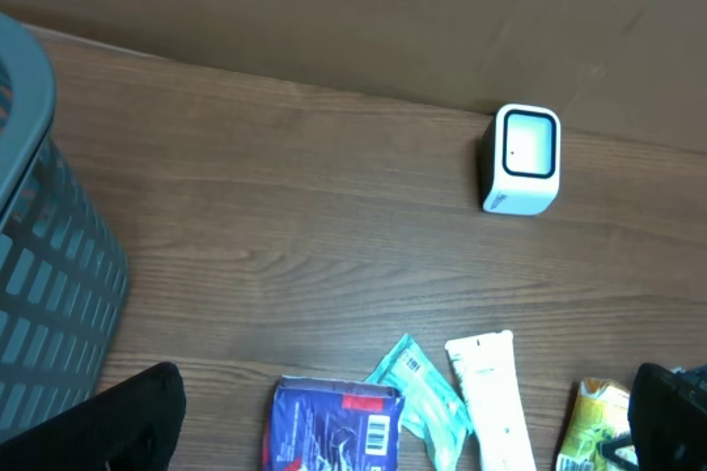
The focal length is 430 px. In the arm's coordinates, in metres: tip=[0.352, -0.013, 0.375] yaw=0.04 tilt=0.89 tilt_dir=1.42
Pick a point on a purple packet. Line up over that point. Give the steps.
Purple packet: at (333, 431)
Going straight down, the gripper lands at: (319, 411)
Error right in the image: about 0.013 m
Error up in the image: about -0.016 m
Image right, in the arm's axes = (cos(yaw), sin(yaw)) = (cos(0.04), sin(0.04)) = (0.999, 0.040)
Image up, in the arm's axes = (-sin(yaw), cos(yaw)) = (-0.040, 0.999)
Move = error right * image right + error up * image up = 0.013 * (0.999, 0.040) + (-0.016) * (-0.040, 0.999) = (0.014, -0.015) m
New position = tip + move = (0.352, -0.013) + (0.014, -0.015) = (0.366, -0.028) m
Length of the move = sqrt(0.014^2 + (-0.015)^2) = 0.021 m
Lined up before the move (within 0.02 m)? 0.021 >= 0.02, so no
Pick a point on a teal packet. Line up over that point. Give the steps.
Teal packet: at (434, 418)
Going straight down, the gripper lands at: (319, 411)
Error right in the image: about 0.118 m
Error up in the image: about -0.005 m
Image right, in the arm's axes = (cos(yaw), sin(yaw)) = (cos(0.04), sin(0.04)) = (0.999, 0.040)
Image up, in the arm's axes = (-sin(yaw), cos(yaw)) = (-0.040, 0.999)
Move = error right * image right + error up * image up = 0.118 * (0.999, 0.040) + (-0.005) * (-0.040, 0.999) = (0.118, 0.000) m
New position = tip + move = (0.352, -0.013) + (0.118, 0.000) = (0.470, -0.013) m
Length of the move = sqrt(0.118^2 + 0.000^2) = 0.118 m
Lined up before the move (within 0.02 m)? 0.118 >= 0.02, so no
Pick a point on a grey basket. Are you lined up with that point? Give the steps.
Grey basket: at (53, 259)
Going straight down, the gripper lands at: (319, 411)
Error right in the image: about -0.187 m
Error up in the image: about 0.089 m
Image right, in the arm's axes = (cos(yaw), sin(yaw)) = (cos(0.04), sin(0.04)) = (0.999, 0.040)
Image up, in the arm's axes = (-sin(yaw), cos(yaw)) = (-0.040, 0.999)
Move = error right * image right + error up * image up = -0.187 * (0.999, 0.040) + 0.089 * (-0.040, 0.999) = (-0.190, 0.081) m
New position = tip + move = (0.352, -0.013) + (-0.190, 0.081) = (0.162, 0.068) m
Length of the move = sqrt((-0.190)^2 + 0.081^2) = 0.207 m
Lined up (within 0.02 m)? 0.207 >= 0.02, so no
